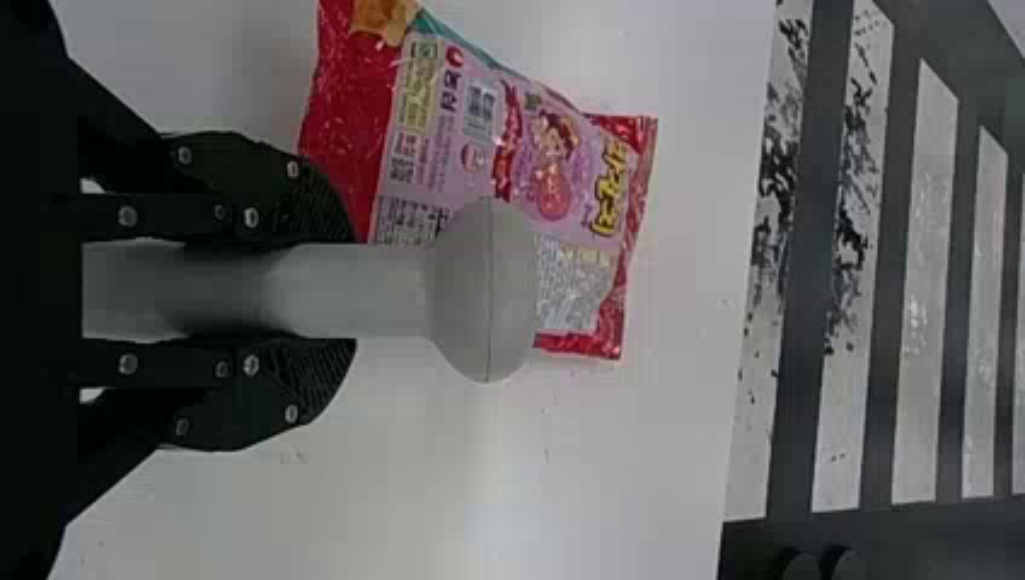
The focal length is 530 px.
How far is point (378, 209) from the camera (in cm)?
25.3
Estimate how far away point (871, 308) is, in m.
2.341
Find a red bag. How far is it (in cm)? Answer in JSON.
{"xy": [436, 131], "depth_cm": 25.9}
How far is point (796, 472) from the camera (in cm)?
196.5
